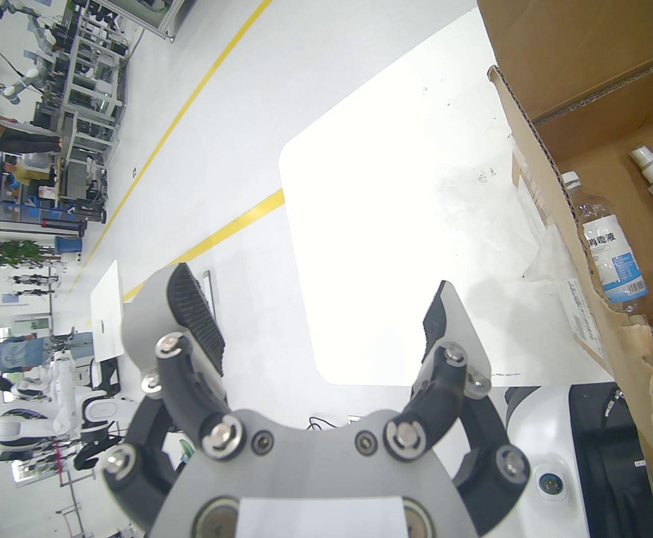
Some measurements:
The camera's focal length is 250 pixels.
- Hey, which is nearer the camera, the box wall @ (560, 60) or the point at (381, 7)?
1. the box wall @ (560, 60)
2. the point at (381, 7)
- 1
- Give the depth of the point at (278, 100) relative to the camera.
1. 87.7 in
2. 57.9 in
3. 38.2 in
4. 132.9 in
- 2
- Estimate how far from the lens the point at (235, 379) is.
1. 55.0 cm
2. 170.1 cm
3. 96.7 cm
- 2
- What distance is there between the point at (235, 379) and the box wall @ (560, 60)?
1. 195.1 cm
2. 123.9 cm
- 1
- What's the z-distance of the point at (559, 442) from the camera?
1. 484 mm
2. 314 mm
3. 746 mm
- 1
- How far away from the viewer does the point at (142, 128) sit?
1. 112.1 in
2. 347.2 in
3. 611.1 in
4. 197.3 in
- 1
